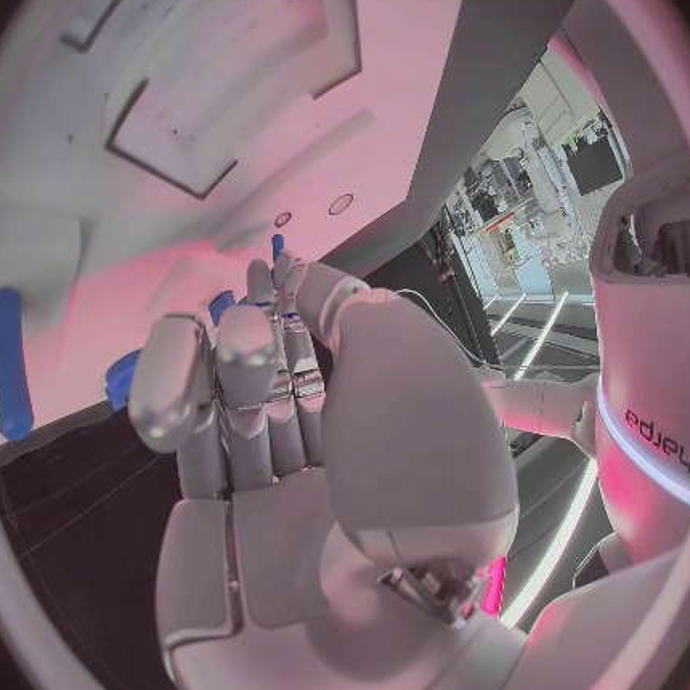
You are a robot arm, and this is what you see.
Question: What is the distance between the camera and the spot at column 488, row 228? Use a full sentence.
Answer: Along the camera's viewing axis, the spot at column 488, row 228 is 227.7 cm out.

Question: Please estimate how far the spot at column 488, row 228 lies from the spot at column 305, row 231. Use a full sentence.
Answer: Going straight from the spot at column 488, row 228 to the spot at column 305, row 231 covers 304.8 cm.

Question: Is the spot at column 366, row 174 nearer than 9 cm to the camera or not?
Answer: nope

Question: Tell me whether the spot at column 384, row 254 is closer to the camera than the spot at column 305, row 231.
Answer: nope

